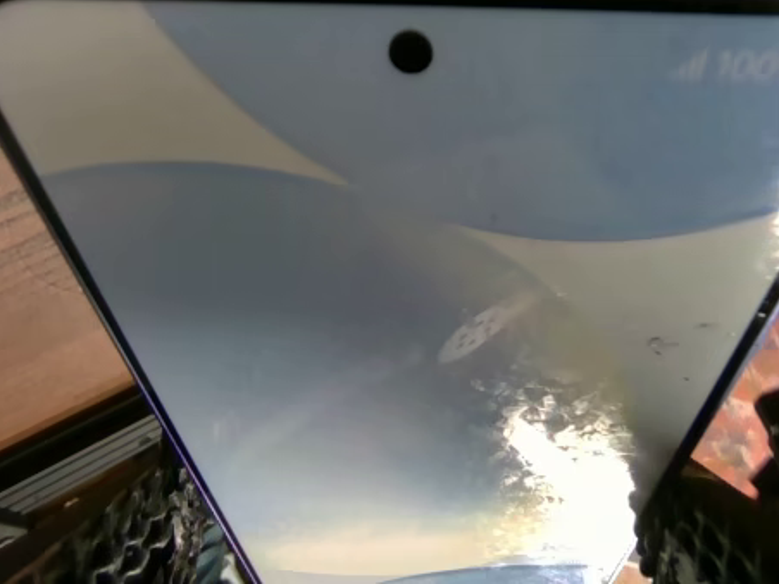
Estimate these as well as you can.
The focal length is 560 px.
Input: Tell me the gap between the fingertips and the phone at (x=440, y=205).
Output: 55 millimeters
